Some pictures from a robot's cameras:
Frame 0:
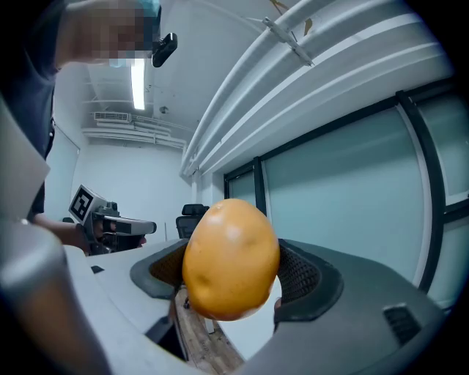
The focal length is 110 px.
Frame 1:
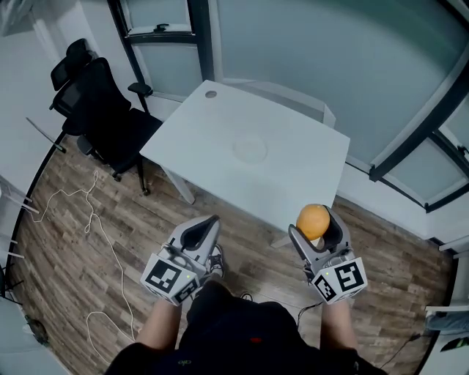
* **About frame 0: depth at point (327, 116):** 0.68 m
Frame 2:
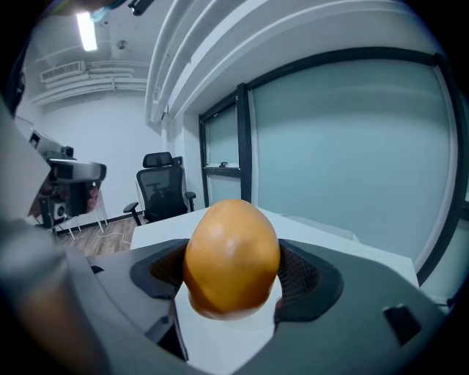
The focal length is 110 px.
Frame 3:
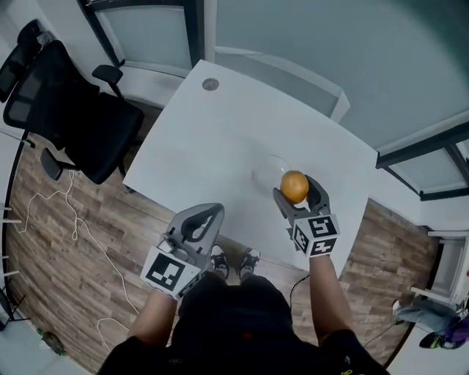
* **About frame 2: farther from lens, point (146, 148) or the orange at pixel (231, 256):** point (146, 148)
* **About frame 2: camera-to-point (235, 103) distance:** 1.05 m
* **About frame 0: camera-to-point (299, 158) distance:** 1.08 m
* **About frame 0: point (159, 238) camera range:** 2.25 m
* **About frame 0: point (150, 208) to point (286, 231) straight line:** 2.87 m
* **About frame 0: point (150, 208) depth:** 2.29 m
